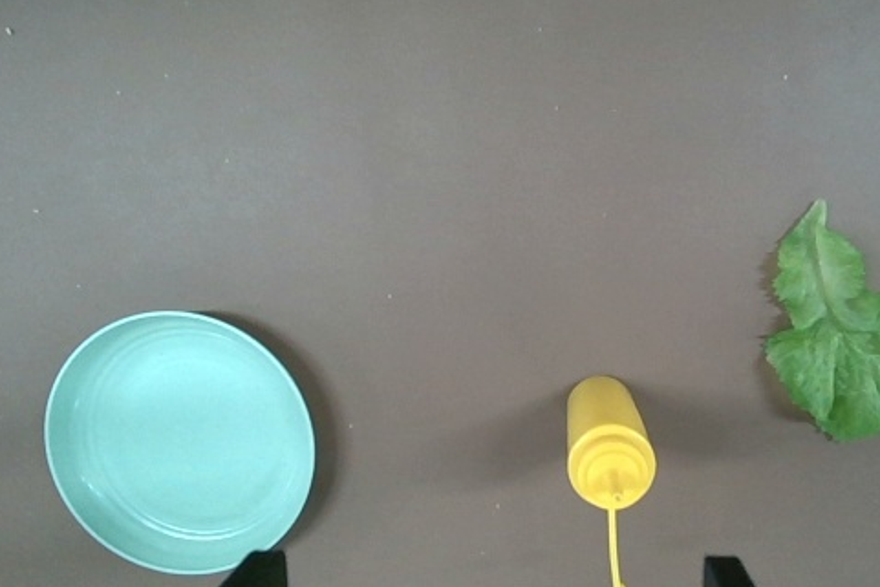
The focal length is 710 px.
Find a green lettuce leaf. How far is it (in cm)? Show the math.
Pixel: (858, 357)
Endpoints: (785, 386), (876, 293)
Span in the image = √((876 - 785)² + (386 - 293)²) = 130 px
Real span ≈ 8.8 cm
Distance from the camera = focal length × real span / span in the image = 710 × 8.8 / 130 = 48.1 cm
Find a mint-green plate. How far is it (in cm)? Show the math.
Pixel: (180, 437)
Endpoints: (46, 442), (313, 442)
Span in the image = 313 - 46 = 267 px
Real span ≈ 19.8 cm
Distance from the camera = focal length × real span / span in the image = 710 × 19.8 / 267 = 52.7 cm
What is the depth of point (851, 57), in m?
0.485
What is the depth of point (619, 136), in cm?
49.7
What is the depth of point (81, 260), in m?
0.520
